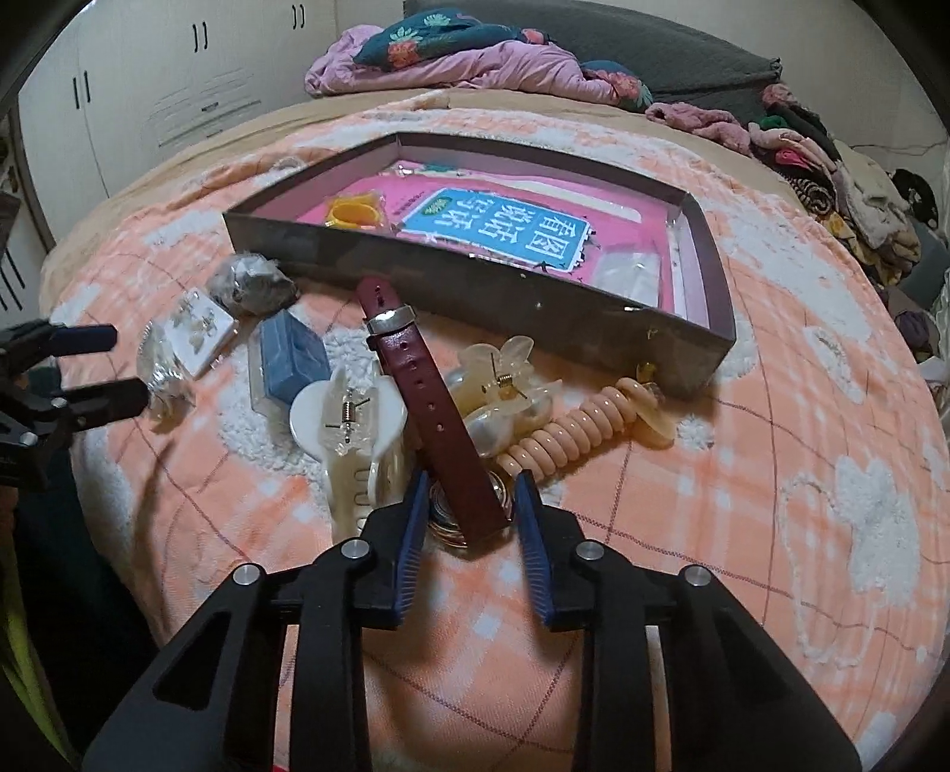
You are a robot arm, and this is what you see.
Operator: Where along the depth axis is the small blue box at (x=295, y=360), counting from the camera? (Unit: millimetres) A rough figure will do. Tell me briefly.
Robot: Somewhere near 128 mm.
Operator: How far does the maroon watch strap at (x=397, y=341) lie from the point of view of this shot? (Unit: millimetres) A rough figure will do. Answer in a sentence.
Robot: The depth is 114 mm.
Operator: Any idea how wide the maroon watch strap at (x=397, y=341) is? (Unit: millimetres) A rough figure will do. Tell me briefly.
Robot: Around 14 mm across.
